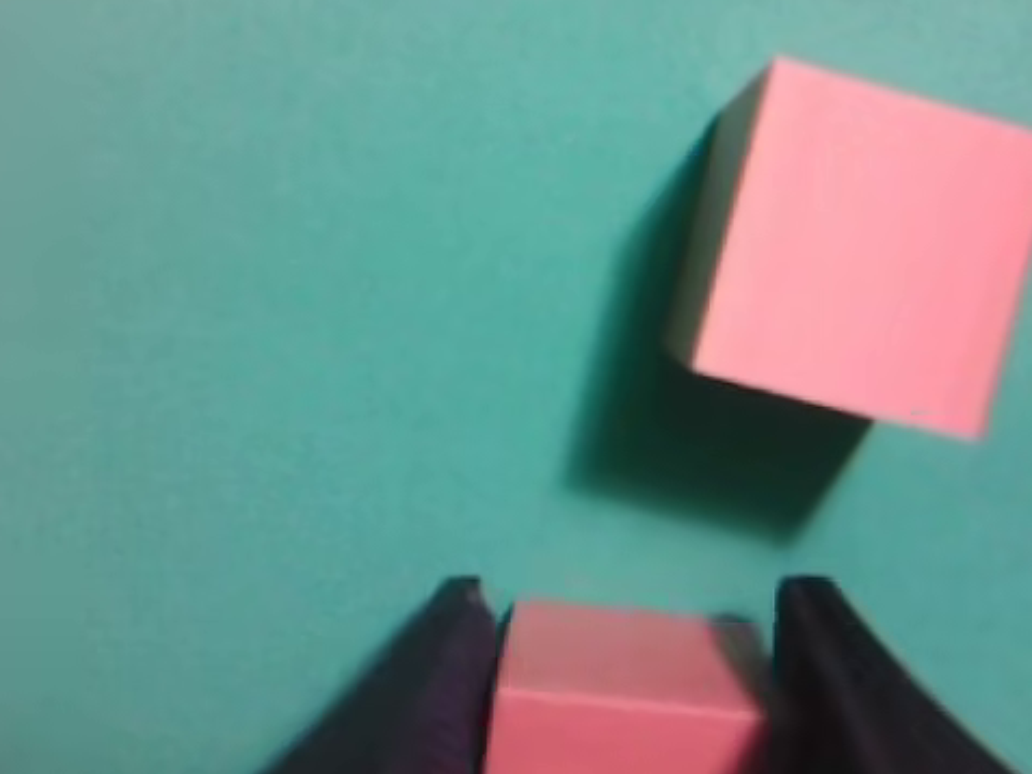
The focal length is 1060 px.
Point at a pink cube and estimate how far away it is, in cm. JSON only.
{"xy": [624, 757], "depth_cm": 9.5}
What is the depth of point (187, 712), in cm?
12.1
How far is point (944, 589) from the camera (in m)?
0.126
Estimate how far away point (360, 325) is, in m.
0.117
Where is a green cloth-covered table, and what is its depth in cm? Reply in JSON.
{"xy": [269, 251], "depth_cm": 11.5}
